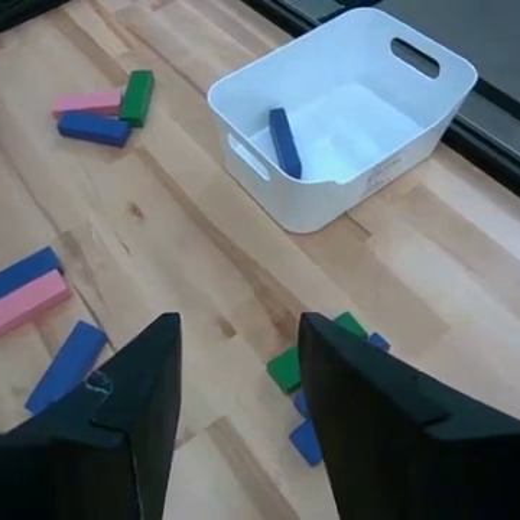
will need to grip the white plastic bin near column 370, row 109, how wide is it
Around 20.8 centimeters

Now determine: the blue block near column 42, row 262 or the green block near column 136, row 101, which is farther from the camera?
The green block

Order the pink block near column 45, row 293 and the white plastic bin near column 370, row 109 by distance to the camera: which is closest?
The pink block

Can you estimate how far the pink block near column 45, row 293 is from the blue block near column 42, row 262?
Around 3.2 centimeters

